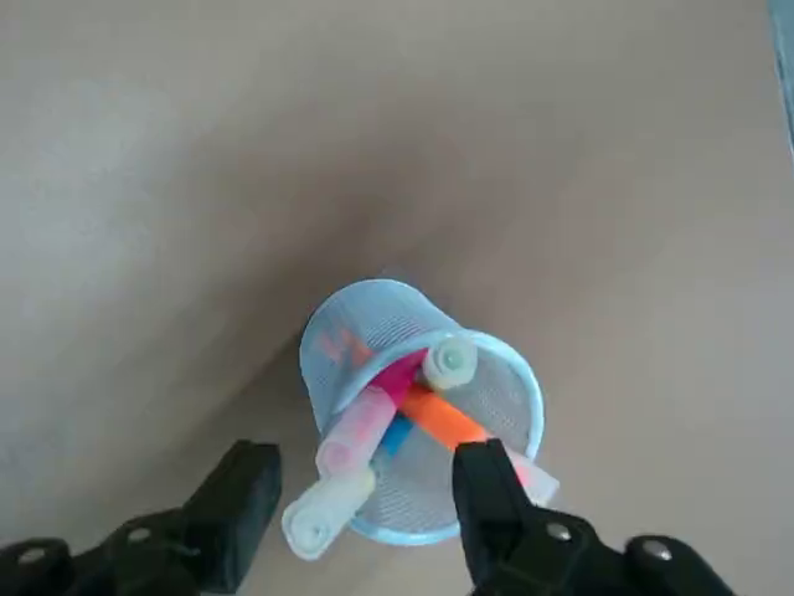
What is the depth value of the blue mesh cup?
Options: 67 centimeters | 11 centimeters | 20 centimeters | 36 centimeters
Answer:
20 centimeters
